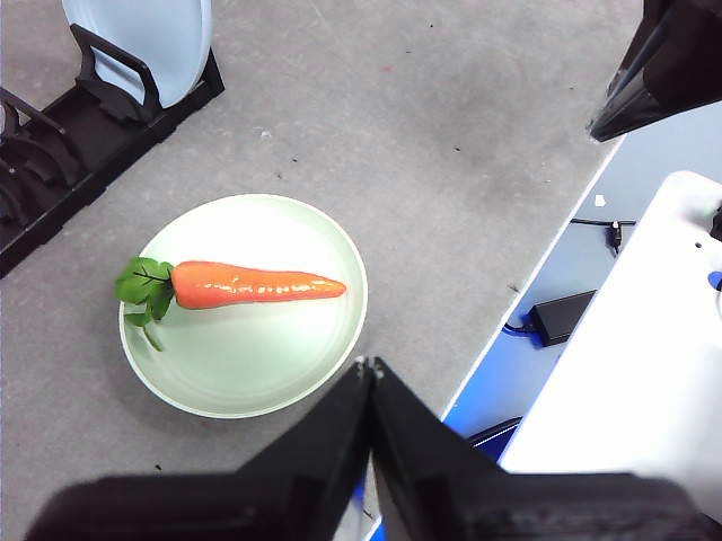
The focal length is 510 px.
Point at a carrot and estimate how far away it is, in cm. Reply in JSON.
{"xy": [204, 284], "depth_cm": 41.5}
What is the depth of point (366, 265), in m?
0.464
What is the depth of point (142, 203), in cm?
49.5
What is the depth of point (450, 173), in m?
0.510
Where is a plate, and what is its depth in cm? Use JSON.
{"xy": [234, 361], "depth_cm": 42.2}
